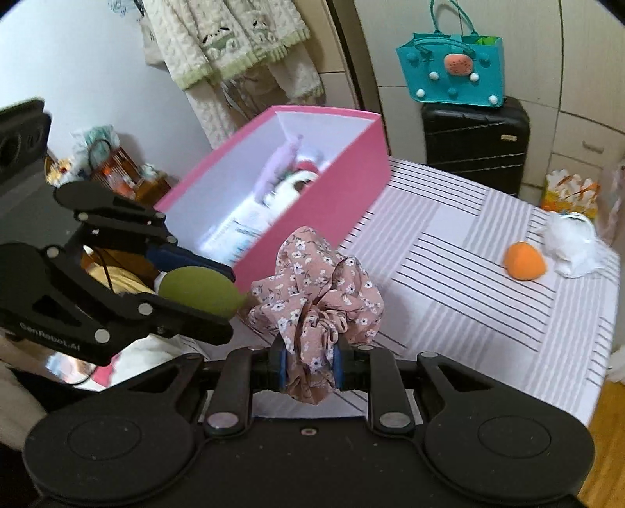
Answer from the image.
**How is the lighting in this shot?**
Bright and fairly even indoor light

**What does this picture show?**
Black robot grippers work over a table with a striped covering, one holding a pink floral piece of fabric and another near a green object, with an open pink box, an orange item and a white puff on the table and a teal bag on a black suitcase behind.

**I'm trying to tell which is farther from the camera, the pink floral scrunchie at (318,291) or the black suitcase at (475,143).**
the black suitcase

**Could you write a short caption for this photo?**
A robot gripper holds a flowered scrunchie beside an open pink box.

